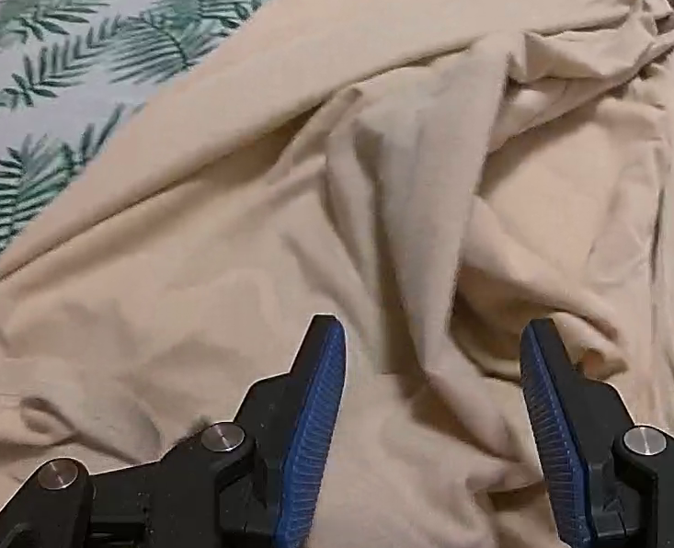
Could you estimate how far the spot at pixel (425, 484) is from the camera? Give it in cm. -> 13.6 centimetres
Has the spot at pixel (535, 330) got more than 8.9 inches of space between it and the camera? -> Nope
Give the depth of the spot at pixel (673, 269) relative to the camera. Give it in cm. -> 17.4 centimetres
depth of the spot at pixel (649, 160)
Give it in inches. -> 7.6 inches
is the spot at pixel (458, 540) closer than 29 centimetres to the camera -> Yep
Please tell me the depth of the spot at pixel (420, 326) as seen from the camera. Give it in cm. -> 15.1 centimetres
